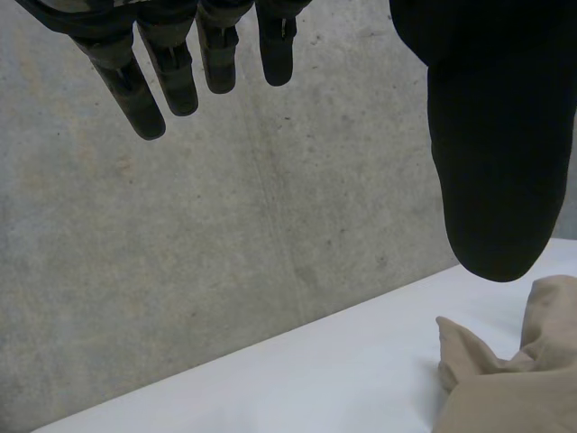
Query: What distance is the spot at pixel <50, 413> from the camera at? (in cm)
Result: about 62.6 centimeters
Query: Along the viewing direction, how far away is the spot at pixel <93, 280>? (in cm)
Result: about 63.5 centimeters
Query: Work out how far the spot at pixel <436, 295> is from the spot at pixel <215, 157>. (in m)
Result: about 0.524 meters
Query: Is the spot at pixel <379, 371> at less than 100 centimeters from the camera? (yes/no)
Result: yes
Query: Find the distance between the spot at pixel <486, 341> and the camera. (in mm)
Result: about 518 millimeters
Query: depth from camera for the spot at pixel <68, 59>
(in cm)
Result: about 60.6 centimeters
